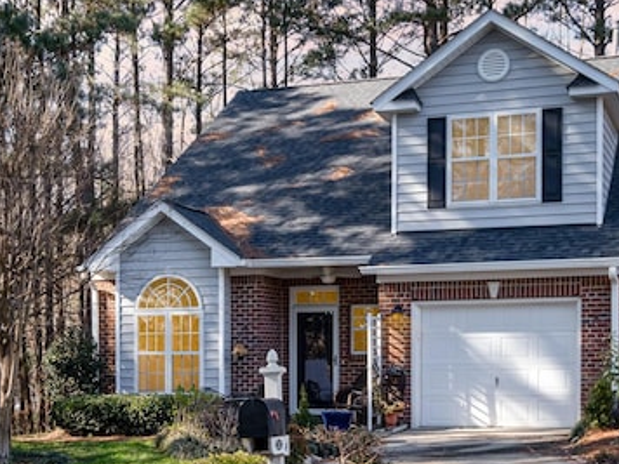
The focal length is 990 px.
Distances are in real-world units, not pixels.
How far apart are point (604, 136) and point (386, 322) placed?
4.87 meters

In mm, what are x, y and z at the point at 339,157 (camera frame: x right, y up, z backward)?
(627, 1535, -20508)

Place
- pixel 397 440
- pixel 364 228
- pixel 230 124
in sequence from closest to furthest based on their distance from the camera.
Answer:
pixel 397 440
pixel 364 228
pixel 230 124

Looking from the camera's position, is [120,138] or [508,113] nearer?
[508,113]

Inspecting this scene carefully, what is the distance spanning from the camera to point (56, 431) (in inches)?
728

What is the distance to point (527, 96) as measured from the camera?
17.0m

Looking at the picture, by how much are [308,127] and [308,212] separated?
3389 millimetres

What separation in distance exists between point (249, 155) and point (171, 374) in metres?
5.64

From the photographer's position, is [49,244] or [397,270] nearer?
[49,244]

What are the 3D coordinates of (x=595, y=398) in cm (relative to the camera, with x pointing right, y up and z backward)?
(421, -245, -1445)

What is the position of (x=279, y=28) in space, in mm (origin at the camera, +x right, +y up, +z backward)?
(-945, 6327, -31239)

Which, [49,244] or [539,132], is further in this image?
[539,132]

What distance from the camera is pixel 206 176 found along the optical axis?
21.1 metres

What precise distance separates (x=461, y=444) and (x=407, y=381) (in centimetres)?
240

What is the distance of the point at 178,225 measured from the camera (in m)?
18.0

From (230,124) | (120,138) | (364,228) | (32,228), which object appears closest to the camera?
(32,228)

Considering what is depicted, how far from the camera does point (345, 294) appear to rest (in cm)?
1832

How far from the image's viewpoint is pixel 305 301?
18.8 metres

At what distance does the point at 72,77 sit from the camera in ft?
50.1

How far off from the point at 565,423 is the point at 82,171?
340 inches

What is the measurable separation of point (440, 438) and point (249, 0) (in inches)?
777

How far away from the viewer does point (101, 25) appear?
2263 centimetres

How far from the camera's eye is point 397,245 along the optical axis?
1732 centimetres
